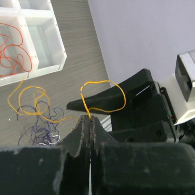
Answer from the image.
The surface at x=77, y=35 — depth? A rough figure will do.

27 inches

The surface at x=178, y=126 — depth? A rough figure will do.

9 inches

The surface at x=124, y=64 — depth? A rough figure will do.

32 inches

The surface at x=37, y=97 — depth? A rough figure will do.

21 inches

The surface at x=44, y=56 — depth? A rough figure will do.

22 inches

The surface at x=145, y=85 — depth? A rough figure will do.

8 inches

